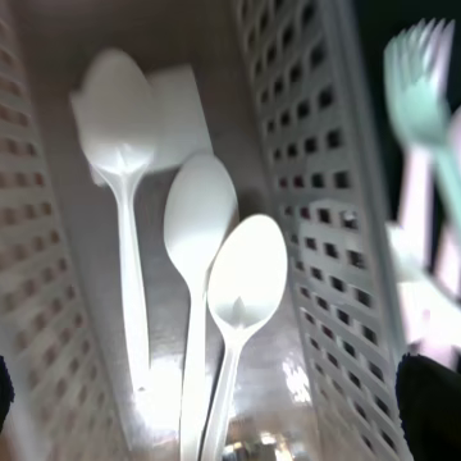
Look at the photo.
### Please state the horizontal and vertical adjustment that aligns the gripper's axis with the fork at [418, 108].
10.7 centimetres right and 3.8 centimetres up

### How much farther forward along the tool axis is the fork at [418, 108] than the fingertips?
13.6 centimetres

